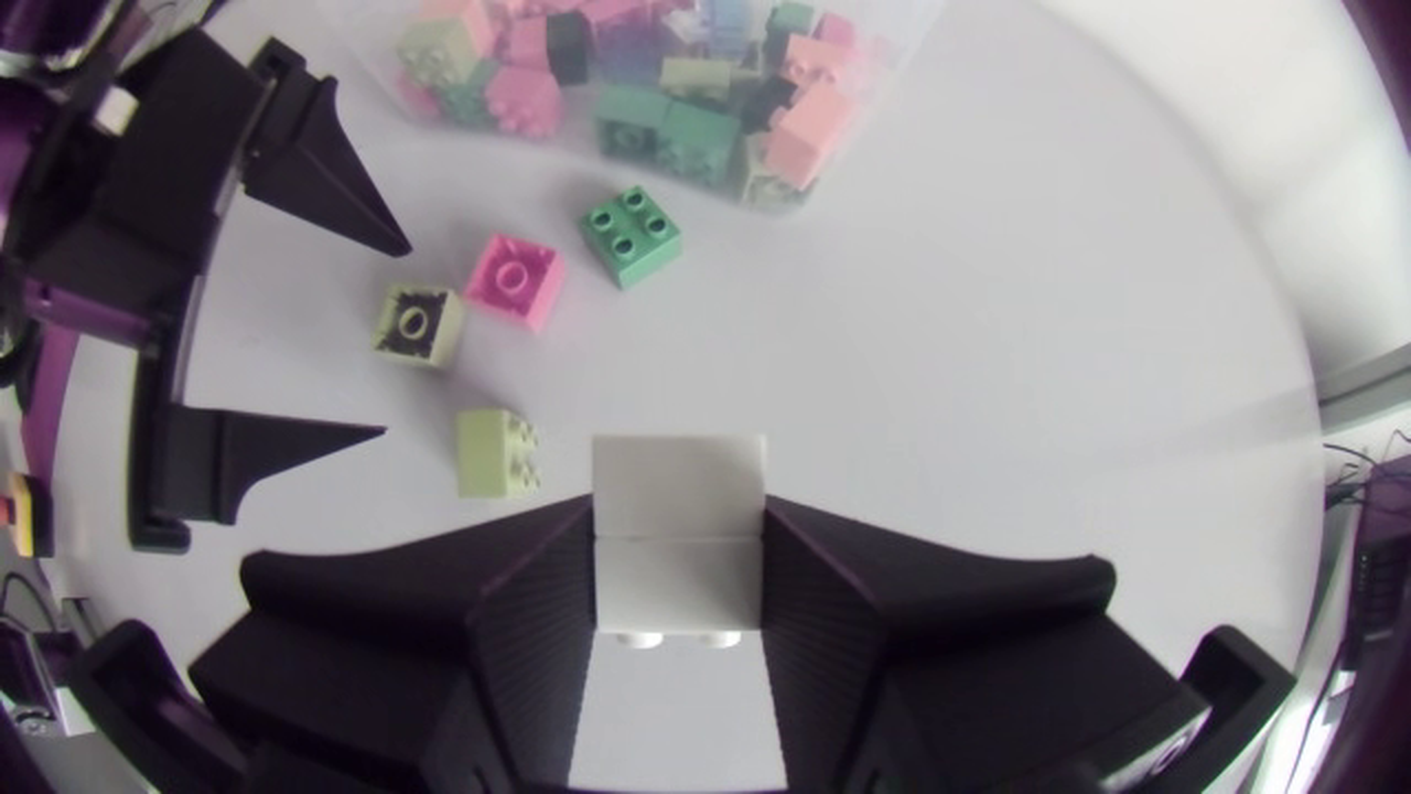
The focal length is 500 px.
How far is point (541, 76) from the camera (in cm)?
17.0
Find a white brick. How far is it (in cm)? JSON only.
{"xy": [680, 552], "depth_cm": 8.4}
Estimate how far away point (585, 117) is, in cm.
19.4
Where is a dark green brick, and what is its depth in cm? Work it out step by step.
Pixel: (633, 237)
Opposite edges: (599, 256), (664, 213)
Size in pixels = √((664 - 599)² + (256 - 213)²) = 78 px
Actual size ≈ 3.1 cm
Distance = focal length · actual size / size in pixels = 500 · 3.1 / 78 = 19.9 cm
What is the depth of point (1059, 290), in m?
0.218
